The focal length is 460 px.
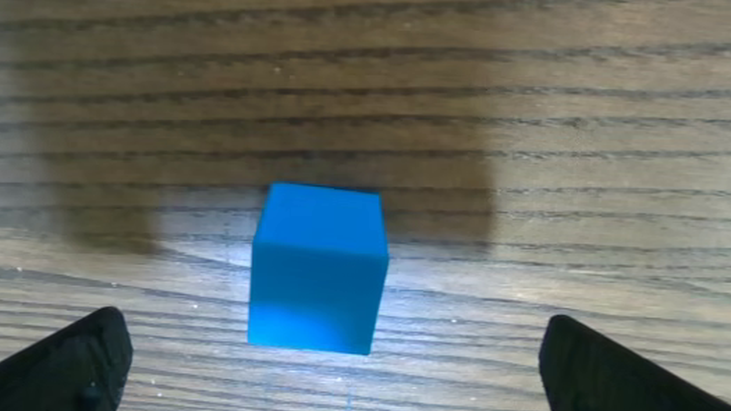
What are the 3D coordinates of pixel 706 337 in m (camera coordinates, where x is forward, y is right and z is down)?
(0.134, 0.095, 0.037)

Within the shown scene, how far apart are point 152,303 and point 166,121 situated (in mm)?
52

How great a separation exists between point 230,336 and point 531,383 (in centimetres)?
8.9

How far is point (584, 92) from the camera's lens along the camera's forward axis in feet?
0.333

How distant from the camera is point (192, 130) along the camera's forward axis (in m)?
0.099

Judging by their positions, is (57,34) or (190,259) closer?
(57,34)

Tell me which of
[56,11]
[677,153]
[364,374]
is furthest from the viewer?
[364,374]

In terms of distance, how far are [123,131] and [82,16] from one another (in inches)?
0.97

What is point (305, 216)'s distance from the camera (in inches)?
3.65

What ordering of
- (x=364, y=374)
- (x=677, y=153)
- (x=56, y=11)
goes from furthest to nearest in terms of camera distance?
(x=364, y=374) > (x=677, y=153) > (x=56, y=11)

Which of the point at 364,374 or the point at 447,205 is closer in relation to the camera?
the point at 447,205

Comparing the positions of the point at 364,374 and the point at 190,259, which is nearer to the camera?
the point at 190,259

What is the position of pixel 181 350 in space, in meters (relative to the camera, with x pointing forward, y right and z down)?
(0.127, -0.053, 0.041)

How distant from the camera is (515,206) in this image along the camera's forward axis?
0.112 metres

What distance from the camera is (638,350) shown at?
135 mm

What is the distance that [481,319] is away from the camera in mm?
127

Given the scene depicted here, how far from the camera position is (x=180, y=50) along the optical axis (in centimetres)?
9.1

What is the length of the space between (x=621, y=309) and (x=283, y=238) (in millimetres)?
97

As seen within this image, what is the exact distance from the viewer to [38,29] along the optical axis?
8.9 cm

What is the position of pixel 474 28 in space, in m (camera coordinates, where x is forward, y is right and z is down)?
(0.094, 0.022, -0.036)

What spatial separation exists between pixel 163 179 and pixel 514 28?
84mm

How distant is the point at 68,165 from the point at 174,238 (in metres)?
0.030

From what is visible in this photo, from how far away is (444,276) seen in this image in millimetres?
120
